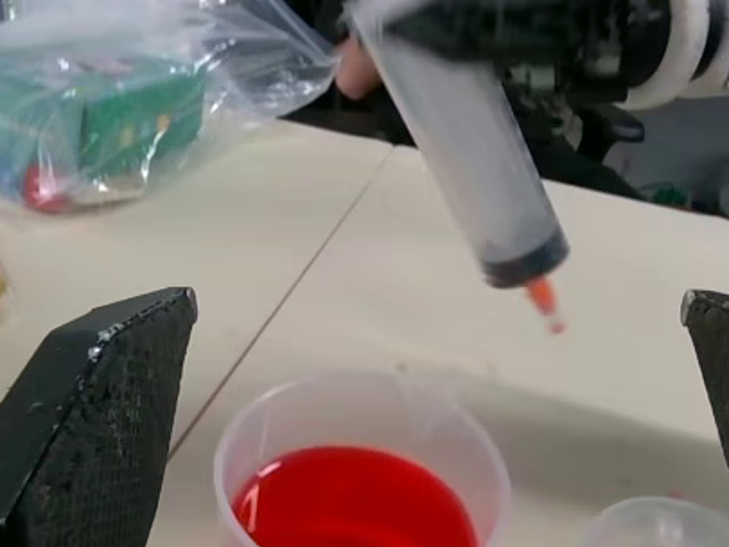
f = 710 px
<question>depth from camera for the syringe @ <471, 169>
(in millimeters)</question>
<answer>275 mm</answer>
<question>is the camera less than 700 mm away from the spot at pixel <83, 153></question>
<answer>Yes</answer>
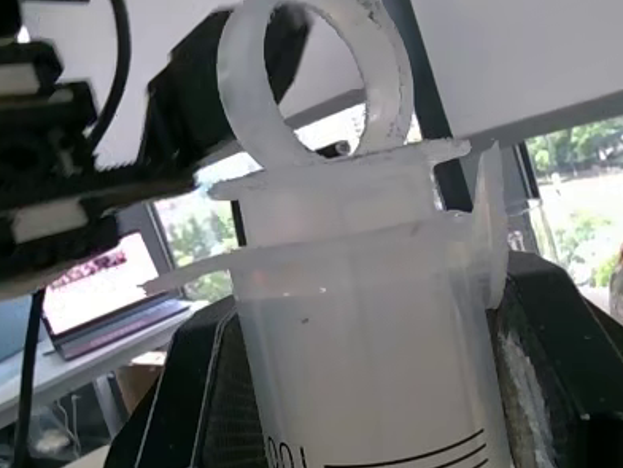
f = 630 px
<question>depth from camera for the spot at pixel <453, 454>
(in millimeters)</question>
<answer>77 mm</answer>
<question>is the camera less than 36 mm away from the spot at pixel <533, 462></question>
<answer>No</answer>
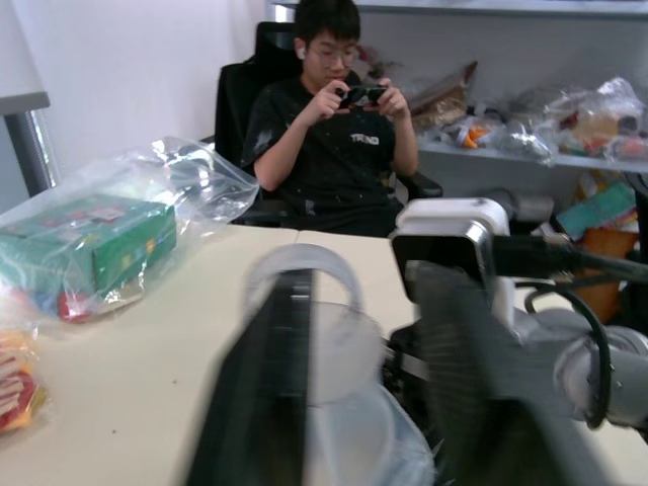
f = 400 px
<question>depth from camera for the spot at pixel <538, 111>
(in millimeters)</question>
<answer>1427 mm</answer>
<question>is the camera less than 400 mm away from the spot at pixel <282, 123></question>
<answer>No</answer>
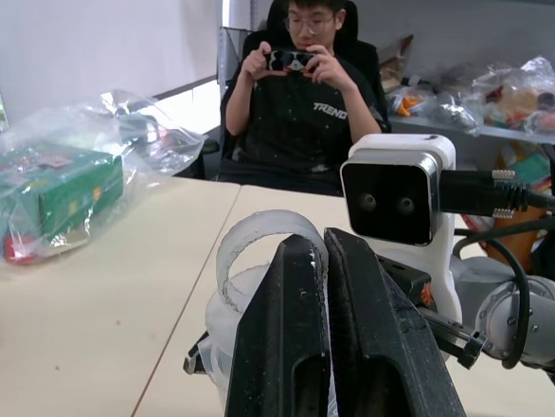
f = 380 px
<question>depth from camera for the spot at pixel <270, 291>
(in millimeters)</question>
<answer>71 mm</answer>
<question>is the camera less than 70 mm away from the spot at pixel <280, 214></question>
<answer>No</answer>
